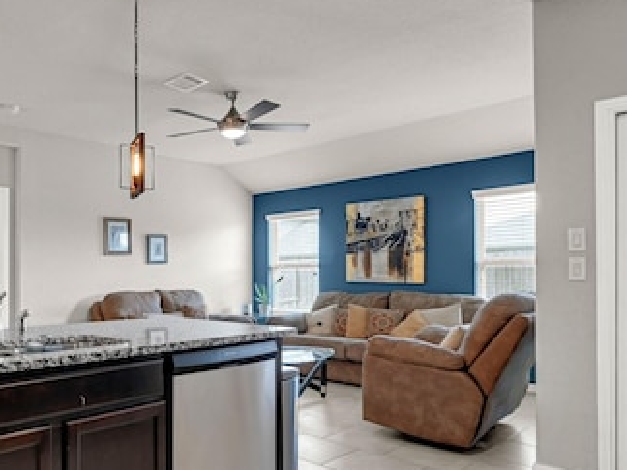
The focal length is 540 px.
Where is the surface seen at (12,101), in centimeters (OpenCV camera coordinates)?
(-286, -128, 480)

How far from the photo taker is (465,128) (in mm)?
6296

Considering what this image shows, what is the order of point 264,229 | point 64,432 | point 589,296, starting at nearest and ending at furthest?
point 64,432, point 589,296, point 264,229

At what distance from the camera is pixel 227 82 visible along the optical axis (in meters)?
4.68

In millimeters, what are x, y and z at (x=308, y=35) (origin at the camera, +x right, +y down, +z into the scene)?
(-81, -1347, 3941)

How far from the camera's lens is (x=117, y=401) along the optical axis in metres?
1.89

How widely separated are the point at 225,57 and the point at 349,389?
368 cm

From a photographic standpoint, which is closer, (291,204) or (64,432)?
(64,432)

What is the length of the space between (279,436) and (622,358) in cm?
197

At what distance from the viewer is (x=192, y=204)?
7.72 metres

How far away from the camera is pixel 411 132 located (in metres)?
6.57

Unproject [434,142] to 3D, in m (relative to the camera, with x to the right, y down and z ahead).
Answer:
(1.26, -1.00, 6.65)

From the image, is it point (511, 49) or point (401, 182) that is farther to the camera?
point (401, 182)

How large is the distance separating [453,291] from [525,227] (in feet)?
3.36

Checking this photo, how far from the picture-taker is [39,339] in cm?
216

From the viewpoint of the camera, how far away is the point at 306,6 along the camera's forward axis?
3.52 metres

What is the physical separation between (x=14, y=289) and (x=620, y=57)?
18.1ft

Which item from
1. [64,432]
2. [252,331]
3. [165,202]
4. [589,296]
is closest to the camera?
[64,432]

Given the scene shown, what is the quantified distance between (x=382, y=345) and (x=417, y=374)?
1.09 feet

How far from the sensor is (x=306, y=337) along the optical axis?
6740 millimetres

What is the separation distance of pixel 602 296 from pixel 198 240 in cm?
551

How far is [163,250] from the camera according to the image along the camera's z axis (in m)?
7.23

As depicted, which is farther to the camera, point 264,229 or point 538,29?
point 264,229
